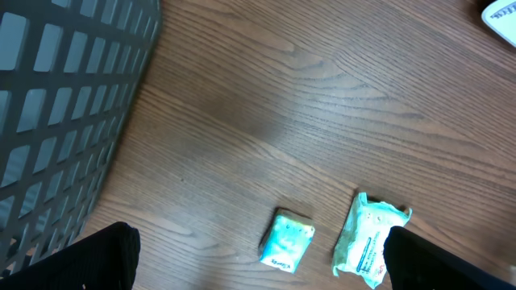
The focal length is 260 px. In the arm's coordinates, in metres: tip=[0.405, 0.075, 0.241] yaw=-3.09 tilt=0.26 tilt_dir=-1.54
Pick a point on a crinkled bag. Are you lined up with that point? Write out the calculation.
Crinkled bag: pixel (373, 217)
Going straight down, the gripper lands at: (257, 134)
Offset right in the image ≈ 0.151 m
Offset up in the image ≈ -0.103 m
Image right, in the arm's axes = (cos(yaw), sin(yaw)) = (cos(-3.09), sin(-3.09)) = (-0.999, -0.052)
Image up, in the arm's axes = (-sin(yaw), cos(yaw)) = (0.052, -0.999)
Move = offset right × image right + offset up × image up = 0.151 × (-0.999, -0.052) + (-0.103) × (0.052, -0.999) = (-0.156, 0.095) m
Goal = tip + move = (0.405, 0.075) + (-0.156, 0.095) = (0.249, 0.170) m
Distance to move = √((-0.156)² + 0.095²) = 0.183 m
Lined up (within 0.02 m)? 0.183 ≥ 0.02, so no
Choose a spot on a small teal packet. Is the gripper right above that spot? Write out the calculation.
Small teal packet: pixel (289, 236)
Going straight down, the gripper lands at: (257, 134)
Offset right in the image ≈ 0.042 m
Offset up in the image ≈ -0.129 m
Image right, in the arm's axes = (cos(yaw), sin(yaw)) = (cos(-3.09), sin(-3.09)) = (-0.999, -0.052)
Image up, in the arm's axes = (-sin(yaw), cos(yaw)) = (0.052, -0.999)
Move = offset right × image right + offset up × image up = 0.042 × (-0.999, -0.052) + (-0.129) × (0.052, -0.999) = (-0.049, 0.127) m
Goal = tip + move = (0.405, 0.075) + (-0.049, 0.127) = (0.356, 0.202) m
Distance to move = √((-0.049)² + 0.127²) = 0.136 m
Lined up (within 0.02 m)? 0.136 ≥ 0.02, so no
